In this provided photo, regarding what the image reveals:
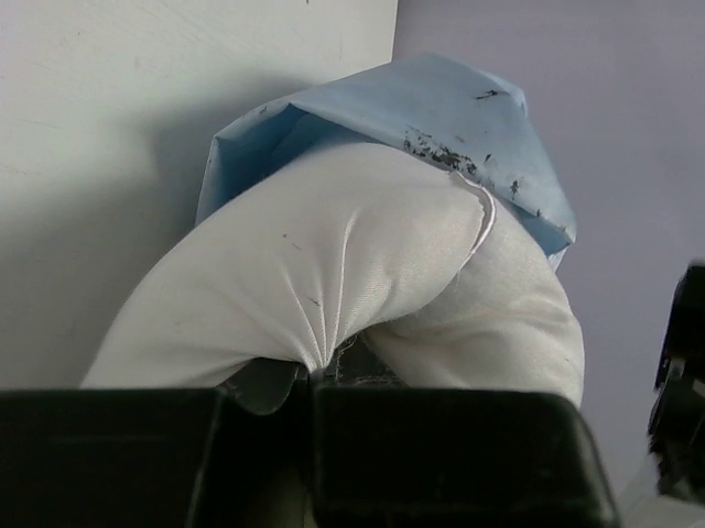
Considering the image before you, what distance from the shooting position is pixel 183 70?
0.275 meters

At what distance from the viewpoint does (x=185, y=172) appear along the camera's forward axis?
28.9 cm

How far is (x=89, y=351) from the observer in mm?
233

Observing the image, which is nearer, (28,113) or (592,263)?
(28,113)

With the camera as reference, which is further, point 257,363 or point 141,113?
point 141,113

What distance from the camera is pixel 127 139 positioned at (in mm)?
240

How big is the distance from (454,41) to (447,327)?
0.813 meters

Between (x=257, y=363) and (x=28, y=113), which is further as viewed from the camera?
(x=28, y=113)

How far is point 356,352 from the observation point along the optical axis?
10.2cm

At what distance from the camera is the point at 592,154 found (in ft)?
2.496

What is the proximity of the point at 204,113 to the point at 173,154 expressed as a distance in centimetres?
4.4

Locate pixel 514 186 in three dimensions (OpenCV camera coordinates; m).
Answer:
(0.091, -0.044, 0.229)

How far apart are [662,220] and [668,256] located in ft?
0.210

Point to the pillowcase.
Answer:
[441, 110]

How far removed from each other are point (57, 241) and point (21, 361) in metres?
0.058

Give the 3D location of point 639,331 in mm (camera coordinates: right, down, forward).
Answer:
(529, 114, 766)

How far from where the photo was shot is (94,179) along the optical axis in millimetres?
223

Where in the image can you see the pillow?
[364, 253]

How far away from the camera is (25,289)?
0.194m
